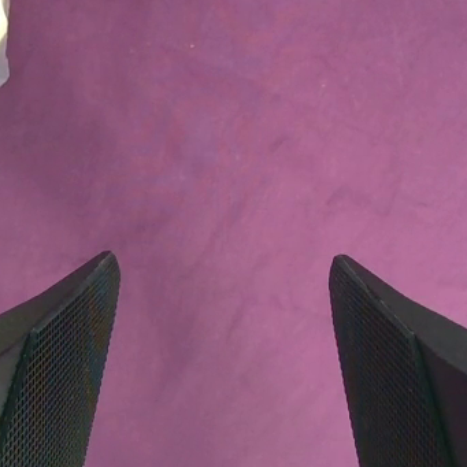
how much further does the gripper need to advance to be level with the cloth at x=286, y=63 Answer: approx. 13.0cm
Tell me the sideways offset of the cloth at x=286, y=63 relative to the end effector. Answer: 2.9cm to the right
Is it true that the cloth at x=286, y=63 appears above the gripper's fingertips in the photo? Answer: yes
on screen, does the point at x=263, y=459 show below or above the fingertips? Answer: below
